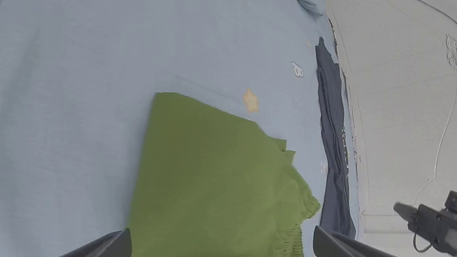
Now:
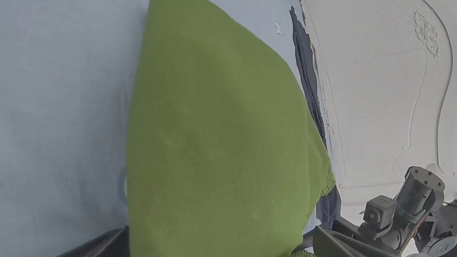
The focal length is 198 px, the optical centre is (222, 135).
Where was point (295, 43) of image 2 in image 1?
[318, 79]
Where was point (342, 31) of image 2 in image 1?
[373, 57]
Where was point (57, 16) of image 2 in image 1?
[124, 130]
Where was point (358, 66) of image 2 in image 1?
[388, 94]
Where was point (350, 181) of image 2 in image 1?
[375, 209]
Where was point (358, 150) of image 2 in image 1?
[383, 179]
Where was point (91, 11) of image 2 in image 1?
[142, 122]
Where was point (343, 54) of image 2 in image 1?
[374, 81]
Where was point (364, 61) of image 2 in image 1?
[394, 89]
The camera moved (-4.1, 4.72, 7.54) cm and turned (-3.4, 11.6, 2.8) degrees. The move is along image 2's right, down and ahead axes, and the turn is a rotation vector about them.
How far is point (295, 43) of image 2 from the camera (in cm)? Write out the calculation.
Match in image 1: (318, 79)
Lens distortion: too large to triangulate
Depth by eye ≈ 51.0 cm
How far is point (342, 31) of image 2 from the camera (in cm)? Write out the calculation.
Match in image 1: (373, 57)
Lens distortion: too large to triangulate
Depth by eye ≈ 79.2 cm
